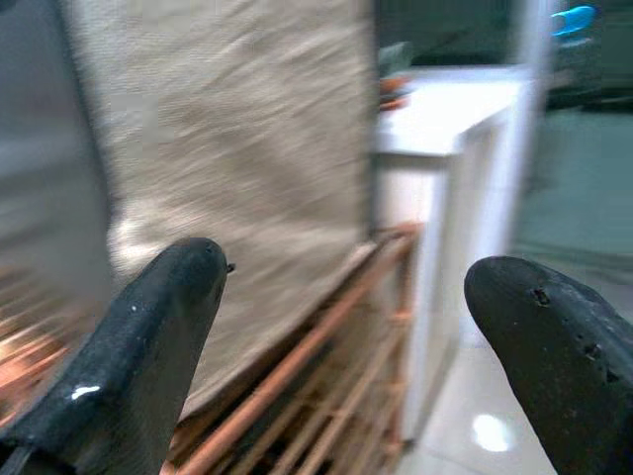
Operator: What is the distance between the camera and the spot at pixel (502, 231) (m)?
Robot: 1.057 m
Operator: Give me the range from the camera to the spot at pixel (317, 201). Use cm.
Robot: 39.9 cm
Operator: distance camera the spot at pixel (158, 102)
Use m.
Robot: 0.234 m
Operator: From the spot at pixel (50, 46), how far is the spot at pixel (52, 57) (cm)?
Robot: 0.6 cm
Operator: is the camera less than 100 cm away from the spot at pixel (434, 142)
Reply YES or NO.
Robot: YES
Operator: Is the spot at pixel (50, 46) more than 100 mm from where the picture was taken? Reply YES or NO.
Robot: YES
